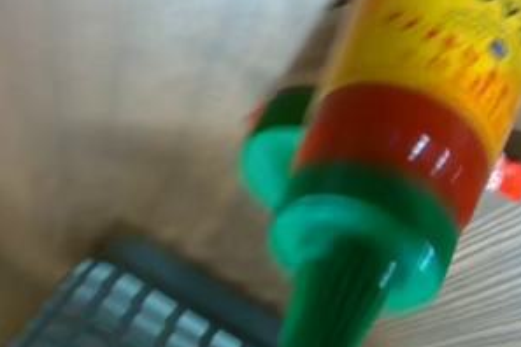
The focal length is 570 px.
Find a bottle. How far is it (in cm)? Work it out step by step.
Position in the image: (439, 55)
Edge pixels: (311, 111), (484, 185)
Size in pixels = √((484 - 311)² + (185 - 111)²) = 188 px
Actual size ≈ 4.3 cm
Distance from the camera = focal length · actual size / size in pixels = 570 · 4.3 / 188 = 13.0 cm
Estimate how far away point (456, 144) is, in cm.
12.1
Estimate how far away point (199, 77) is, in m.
0.33
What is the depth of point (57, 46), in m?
0.36
